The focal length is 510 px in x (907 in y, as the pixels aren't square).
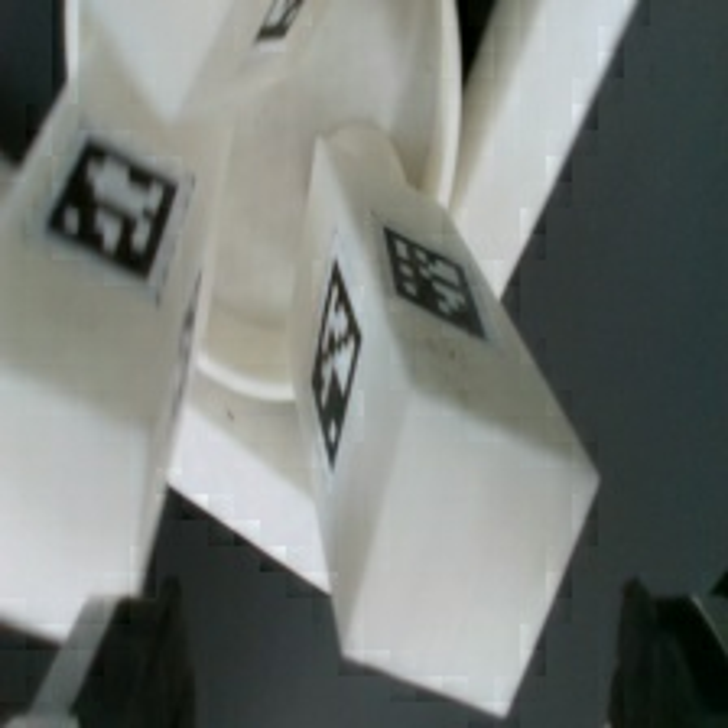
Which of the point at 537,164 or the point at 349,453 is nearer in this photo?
the point at 349,453

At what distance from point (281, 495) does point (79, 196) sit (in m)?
0.084

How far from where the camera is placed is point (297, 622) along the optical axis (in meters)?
0.232

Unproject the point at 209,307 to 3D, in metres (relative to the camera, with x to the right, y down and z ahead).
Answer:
(-0.054, -0.010, 0.173)

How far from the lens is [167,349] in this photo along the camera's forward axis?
4.04 inches

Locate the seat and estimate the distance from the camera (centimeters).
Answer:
(261,359), 17.4 centimeters

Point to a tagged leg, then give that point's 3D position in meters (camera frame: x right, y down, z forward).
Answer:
(440, 407), at (0.012, 0.005, 0.084)

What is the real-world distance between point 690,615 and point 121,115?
12.8 cm

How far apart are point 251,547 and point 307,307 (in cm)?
10.3

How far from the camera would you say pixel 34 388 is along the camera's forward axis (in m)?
0.088

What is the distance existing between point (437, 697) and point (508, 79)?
0.180 metres

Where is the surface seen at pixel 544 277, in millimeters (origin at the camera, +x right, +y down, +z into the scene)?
(63, -16, 185)

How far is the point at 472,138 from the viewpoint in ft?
0.456

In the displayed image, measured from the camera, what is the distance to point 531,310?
18.9 centimetres

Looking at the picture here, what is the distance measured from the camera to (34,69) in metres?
0.155

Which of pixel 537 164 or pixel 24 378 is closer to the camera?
pixel 24 378

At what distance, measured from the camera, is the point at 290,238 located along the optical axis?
17.4 cm

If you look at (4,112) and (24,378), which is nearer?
(24,378)

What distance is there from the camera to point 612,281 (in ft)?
0.612
